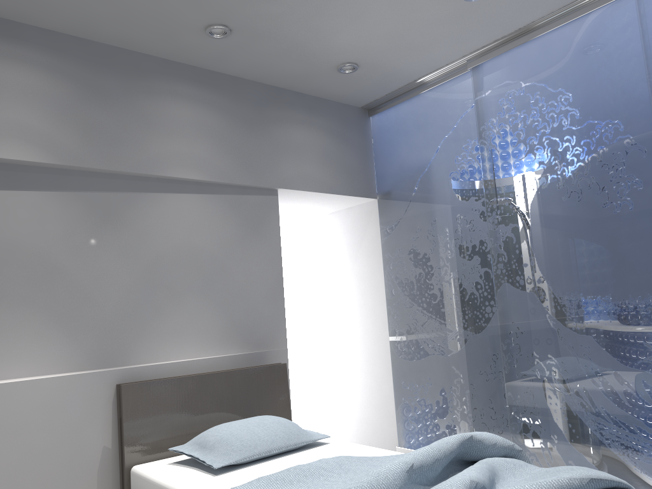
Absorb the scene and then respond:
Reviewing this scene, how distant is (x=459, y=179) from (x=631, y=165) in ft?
3.76

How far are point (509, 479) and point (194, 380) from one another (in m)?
1.79

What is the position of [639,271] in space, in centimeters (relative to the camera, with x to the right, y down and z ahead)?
(163, 14, 293)

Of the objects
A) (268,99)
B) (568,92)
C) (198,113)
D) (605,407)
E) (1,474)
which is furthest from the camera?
(268,99)

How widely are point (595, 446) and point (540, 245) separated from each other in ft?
3.77

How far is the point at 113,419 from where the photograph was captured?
294 centimetres

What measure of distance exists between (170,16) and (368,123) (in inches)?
78.6

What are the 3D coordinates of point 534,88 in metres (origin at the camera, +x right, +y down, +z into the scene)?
(1.26, -0.94, 3.42)

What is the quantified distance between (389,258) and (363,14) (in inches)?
74.5

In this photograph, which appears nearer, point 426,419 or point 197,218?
point 197,218

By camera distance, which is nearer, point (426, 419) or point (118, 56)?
point (118, 56)

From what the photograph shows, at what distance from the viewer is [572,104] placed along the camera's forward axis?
3.24 meters

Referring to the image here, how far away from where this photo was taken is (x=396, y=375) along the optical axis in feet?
14.1

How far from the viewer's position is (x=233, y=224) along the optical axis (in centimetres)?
370

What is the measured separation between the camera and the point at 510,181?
11.6 feet

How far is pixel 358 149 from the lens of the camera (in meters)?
4.50

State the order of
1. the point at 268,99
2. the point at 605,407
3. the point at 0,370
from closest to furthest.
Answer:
the point at 0,370, the point at 605,407, the point at 268,99

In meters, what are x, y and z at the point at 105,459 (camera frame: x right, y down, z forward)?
(-1.12, 1.10, 2.88)

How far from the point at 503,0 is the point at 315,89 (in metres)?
1.49

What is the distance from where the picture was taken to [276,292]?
12.6 ft

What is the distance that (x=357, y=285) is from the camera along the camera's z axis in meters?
4.73

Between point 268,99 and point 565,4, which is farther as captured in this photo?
point 268,99

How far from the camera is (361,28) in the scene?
10.9ft
